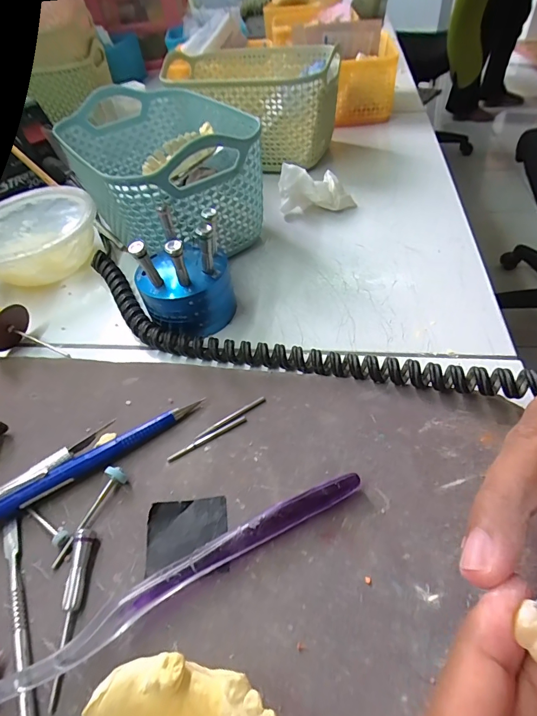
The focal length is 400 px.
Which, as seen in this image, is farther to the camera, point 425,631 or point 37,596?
point 37,596

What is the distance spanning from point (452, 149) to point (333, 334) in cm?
219.6

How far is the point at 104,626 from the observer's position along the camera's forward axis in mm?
146

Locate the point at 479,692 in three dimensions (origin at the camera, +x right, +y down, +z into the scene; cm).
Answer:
(4.8, 7.6, 9.0)

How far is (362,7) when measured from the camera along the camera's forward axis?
84.4cm

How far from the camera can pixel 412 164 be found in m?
0.401

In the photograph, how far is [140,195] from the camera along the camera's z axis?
0.242 m

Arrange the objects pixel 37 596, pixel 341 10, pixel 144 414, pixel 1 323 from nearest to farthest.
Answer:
pixel 37 596
pixel 144 414
pixel 1 323
pixel 341 10

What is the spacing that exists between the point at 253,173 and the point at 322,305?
0.104 m

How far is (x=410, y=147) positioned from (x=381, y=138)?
0.118 feet

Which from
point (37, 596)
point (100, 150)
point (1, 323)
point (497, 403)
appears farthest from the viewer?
point (100, 150)

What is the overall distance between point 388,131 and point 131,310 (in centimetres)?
36.3

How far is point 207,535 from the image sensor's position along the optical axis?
173mm

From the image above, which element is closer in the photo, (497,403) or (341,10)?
(497,403)

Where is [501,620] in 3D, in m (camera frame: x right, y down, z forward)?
(0.057, 0.065, 0.098)

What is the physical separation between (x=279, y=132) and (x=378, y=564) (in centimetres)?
35.7

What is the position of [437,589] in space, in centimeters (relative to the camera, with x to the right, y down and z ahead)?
(6.4, 8.8, 15.2)

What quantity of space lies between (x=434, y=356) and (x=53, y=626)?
0.735 ft

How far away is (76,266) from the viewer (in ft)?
1.022

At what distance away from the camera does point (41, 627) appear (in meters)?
0.157

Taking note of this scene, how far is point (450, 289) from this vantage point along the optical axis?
10.64 inches

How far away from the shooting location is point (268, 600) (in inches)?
6.09
